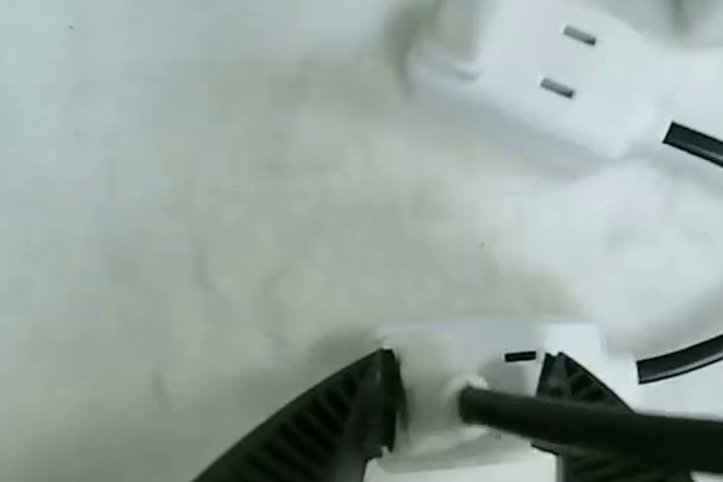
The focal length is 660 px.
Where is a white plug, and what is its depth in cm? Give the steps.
Location: (537, 66)
Edges: (435, 5), (668, 123)
Apparent size = sqrt((668 - 435)^2 + (123 - 5)^2) = 261 px
Actual size ≈ 5.6 cm
Distance from the camera = focal length * actual size / apparent size = 660 * 5.6 / 261 = 14.2 cm
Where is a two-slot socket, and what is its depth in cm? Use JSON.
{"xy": [569, 30], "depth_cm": 13.8}
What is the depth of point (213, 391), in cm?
14.8
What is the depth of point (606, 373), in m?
0.145
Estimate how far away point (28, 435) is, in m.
0.147
